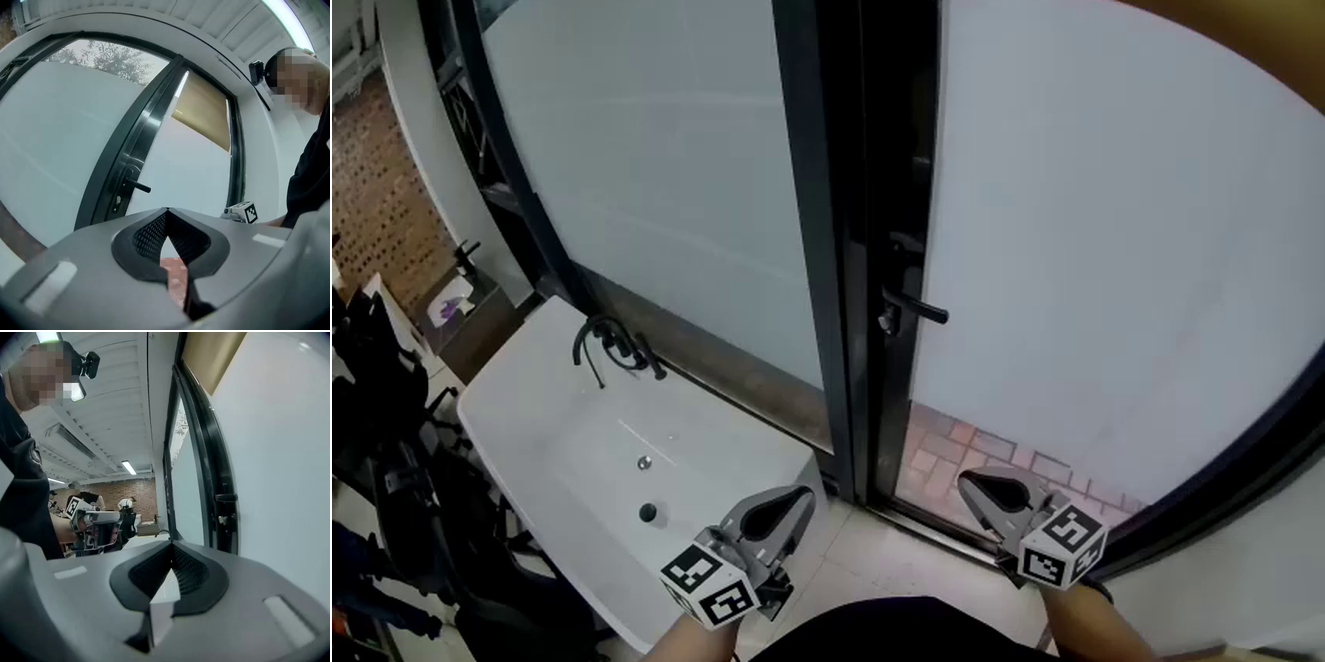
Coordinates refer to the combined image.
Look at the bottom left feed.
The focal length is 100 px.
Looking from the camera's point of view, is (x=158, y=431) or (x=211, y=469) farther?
(x=158, y=431)

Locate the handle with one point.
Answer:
[227, 498]

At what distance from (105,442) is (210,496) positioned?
2844 mm

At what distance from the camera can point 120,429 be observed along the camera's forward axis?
1.79 metres

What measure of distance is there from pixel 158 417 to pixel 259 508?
6.475 ft

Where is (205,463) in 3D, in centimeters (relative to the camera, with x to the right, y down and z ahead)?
(18.2, -15.5, 40.7)

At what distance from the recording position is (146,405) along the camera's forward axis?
1178 mm

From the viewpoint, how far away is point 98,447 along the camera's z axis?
227.0cm

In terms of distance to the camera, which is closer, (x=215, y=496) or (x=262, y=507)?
(x=262, y=507)

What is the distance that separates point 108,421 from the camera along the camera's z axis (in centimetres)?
150.9

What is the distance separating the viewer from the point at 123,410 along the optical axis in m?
1.34

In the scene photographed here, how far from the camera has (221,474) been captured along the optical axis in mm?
345

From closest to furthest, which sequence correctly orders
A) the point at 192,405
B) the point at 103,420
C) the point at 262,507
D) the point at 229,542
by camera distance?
the point at 262,507 < the point at 229,542 < the point at 192,405 < the point at 103,420

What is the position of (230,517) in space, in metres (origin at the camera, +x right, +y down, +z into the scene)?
(0.243, 0.080, 0.315)

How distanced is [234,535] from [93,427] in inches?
107.82

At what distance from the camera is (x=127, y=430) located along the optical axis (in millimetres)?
1871

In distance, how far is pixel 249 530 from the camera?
0.24m

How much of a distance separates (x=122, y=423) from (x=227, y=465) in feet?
7.33
